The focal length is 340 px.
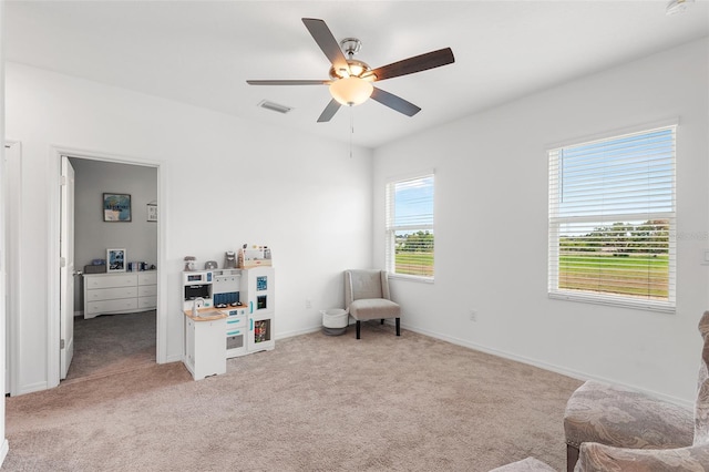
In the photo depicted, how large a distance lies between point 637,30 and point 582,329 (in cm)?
242

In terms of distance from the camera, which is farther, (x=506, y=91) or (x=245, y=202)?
(x=245, y=202)

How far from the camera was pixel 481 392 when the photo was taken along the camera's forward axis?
2824 millimetres

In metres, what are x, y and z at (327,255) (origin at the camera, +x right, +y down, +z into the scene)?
(-0.39, 0.28, 4.85)

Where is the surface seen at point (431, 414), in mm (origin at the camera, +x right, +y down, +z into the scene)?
(562, 1306, 2469)

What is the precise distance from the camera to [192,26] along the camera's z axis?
92.7 inches

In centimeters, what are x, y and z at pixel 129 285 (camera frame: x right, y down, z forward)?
(-381, 83, 571)

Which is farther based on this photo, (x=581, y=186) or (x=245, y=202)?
(x=245, y=202)

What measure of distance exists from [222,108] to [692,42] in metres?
4.21

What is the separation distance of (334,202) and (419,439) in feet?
11.0

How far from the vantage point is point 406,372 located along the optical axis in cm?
324

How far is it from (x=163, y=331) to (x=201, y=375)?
75 centimetres

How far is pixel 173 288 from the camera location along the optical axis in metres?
3.58

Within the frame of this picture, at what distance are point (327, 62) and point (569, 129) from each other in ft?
7.62

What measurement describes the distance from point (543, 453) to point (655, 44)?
3045 millimetres

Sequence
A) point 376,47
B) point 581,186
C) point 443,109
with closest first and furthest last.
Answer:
point 376,47 < point 581,186 < point 443,109

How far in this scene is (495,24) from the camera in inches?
91.9

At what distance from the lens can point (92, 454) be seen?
2.00m

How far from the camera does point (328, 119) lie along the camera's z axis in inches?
121

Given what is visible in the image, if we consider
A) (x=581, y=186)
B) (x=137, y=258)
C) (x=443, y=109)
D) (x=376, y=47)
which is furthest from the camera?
(x=137, y=258)

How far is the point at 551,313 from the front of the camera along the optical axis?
331cm

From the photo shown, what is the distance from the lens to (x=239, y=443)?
83.4 inches
